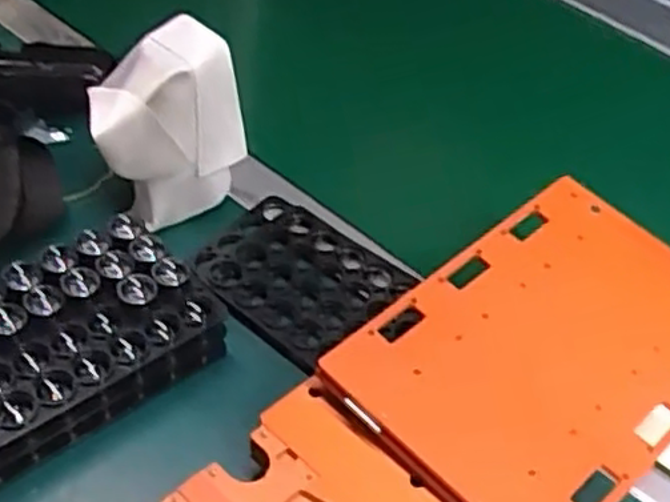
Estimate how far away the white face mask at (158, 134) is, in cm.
56.6
